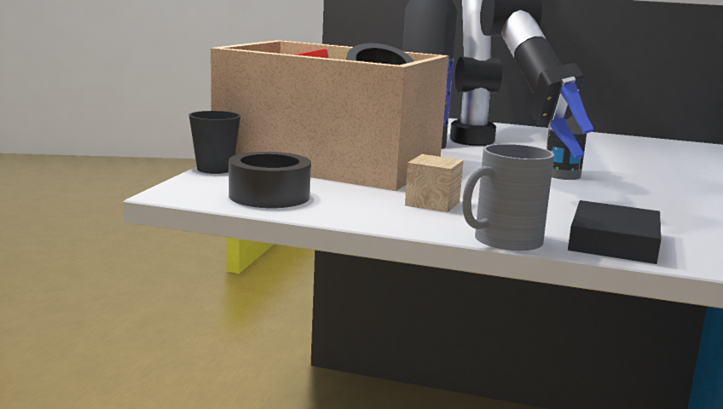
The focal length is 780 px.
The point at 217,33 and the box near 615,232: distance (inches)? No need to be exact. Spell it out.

One hundred twenty-three inches

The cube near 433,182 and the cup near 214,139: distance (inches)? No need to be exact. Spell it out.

Thirteen inches

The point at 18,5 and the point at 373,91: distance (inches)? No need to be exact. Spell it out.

One hundred twenty-two inches

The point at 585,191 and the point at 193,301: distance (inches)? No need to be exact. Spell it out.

Fifty-five inches

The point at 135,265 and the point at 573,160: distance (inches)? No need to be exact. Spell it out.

Sixty-six inches

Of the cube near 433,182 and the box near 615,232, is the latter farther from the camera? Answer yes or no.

No

